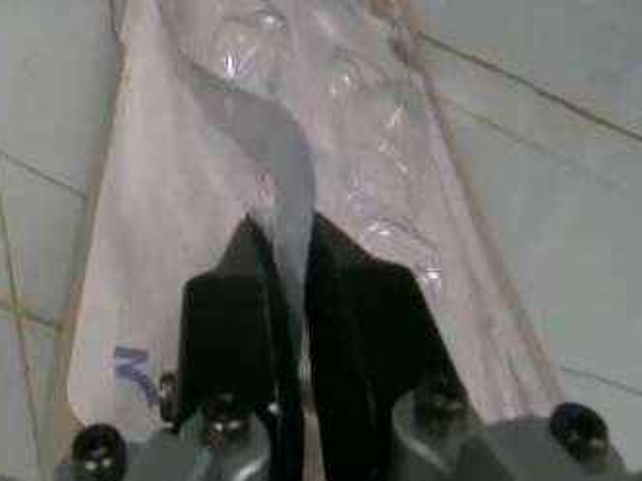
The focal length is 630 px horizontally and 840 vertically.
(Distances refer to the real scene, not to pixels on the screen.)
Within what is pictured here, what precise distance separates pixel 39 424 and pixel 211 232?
0.163ft

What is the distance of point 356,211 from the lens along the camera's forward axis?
16.4 centimetres

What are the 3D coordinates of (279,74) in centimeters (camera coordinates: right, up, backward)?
(-1.2, 3.5, -17.8)

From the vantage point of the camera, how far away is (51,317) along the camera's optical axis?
117 millimetres

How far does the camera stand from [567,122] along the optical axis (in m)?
0.25

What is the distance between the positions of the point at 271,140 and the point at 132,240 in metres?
0.04

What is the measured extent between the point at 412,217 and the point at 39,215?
0.312 feet

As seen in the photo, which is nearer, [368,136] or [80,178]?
[80,178]

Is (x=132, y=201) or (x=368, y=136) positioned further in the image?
(x=368, y=136)

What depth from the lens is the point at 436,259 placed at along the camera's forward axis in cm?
16.6

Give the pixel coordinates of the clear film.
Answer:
(281,113)

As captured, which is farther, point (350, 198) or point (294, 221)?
point (350, 198)

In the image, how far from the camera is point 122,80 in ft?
0.52

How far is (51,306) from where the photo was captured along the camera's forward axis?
0.12 m

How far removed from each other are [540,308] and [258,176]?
3.34 inches

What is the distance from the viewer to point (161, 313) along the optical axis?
0.411ft

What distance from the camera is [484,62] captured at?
25.2cm

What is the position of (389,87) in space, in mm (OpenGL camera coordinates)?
(20, 35, -197)
